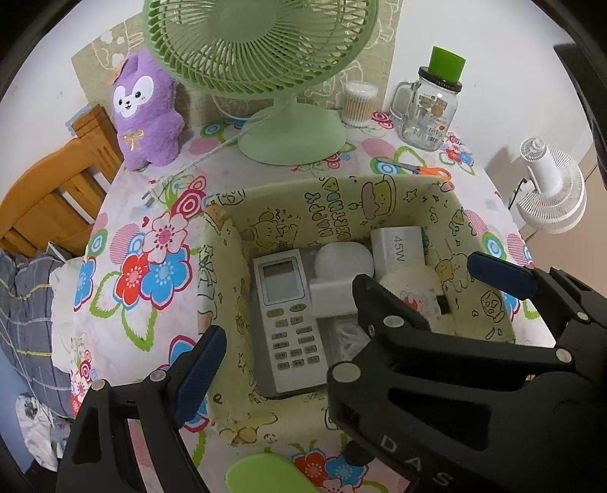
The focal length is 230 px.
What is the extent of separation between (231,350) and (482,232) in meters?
0.340

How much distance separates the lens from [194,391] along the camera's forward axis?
0.074 meters

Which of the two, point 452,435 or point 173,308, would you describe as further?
point 173,308

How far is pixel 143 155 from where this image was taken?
0.285m

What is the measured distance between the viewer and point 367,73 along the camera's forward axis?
31.5 cm

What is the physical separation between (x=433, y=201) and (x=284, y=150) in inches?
8.55

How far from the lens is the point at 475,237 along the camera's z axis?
0.141m

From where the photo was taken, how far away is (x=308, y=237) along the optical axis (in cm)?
20.6

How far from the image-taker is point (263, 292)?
0.198 meters

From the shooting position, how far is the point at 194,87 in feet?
0.580

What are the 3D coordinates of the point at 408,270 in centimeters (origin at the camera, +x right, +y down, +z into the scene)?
(8.3, 0.5, 17.6)

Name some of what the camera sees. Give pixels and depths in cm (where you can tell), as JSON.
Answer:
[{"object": "fuzzy purple toy", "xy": [146, 110], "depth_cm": 23.1}, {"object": "white round-topped block", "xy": [338, 273]}, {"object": "long gray remote", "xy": [288, 319], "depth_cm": 18.6}]

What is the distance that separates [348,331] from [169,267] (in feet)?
0.678

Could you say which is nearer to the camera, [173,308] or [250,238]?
[250,238]

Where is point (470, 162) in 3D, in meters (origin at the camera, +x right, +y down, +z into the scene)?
(0.313, -0.197, 0.332)

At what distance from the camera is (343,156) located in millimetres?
313

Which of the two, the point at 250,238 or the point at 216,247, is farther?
the point at 250,238

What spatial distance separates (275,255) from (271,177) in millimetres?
137
